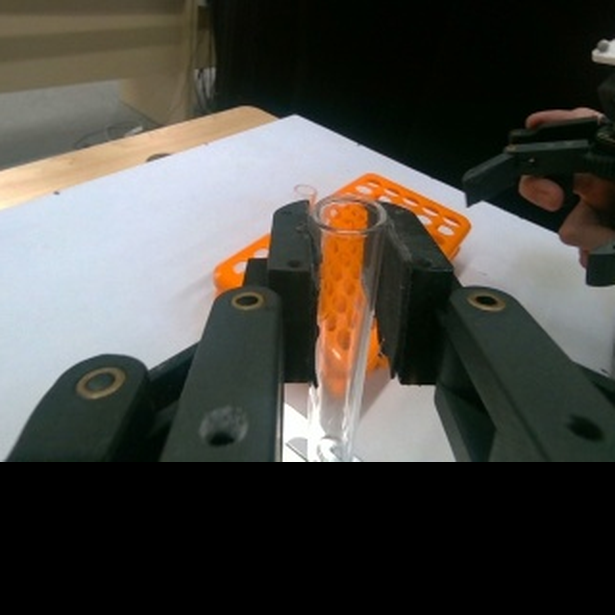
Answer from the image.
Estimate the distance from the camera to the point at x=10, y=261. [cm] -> 33.0 cm
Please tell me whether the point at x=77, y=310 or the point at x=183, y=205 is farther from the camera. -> The point at x=183, y=205
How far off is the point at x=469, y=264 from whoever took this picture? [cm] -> 44.2 cm
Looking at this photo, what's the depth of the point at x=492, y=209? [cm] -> 54.8 cm
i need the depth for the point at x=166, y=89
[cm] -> 187.5 cm
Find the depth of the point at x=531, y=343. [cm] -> 6.3 cm
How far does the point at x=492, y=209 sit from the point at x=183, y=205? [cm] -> 38.8 cm
